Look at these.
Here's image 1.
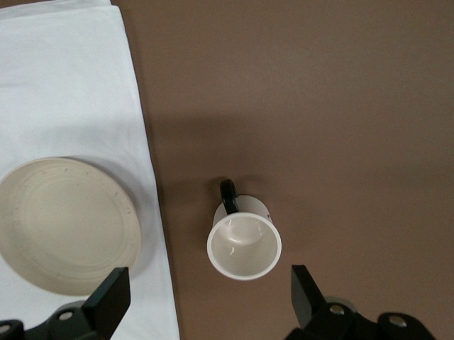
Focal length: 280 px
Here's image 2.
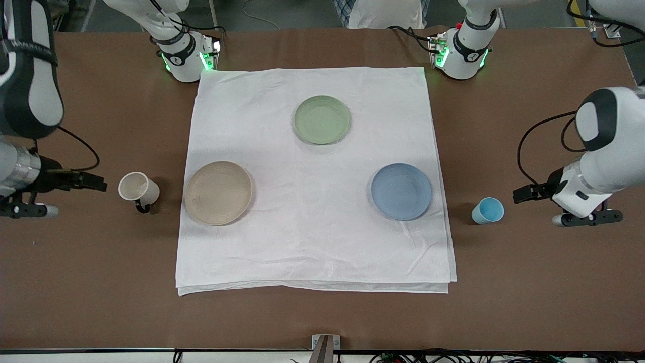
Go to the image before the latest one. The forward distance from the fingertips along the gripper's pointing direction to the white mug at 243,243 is 26 centimetres.
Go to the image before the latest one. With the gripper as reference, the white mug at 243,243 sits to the right.
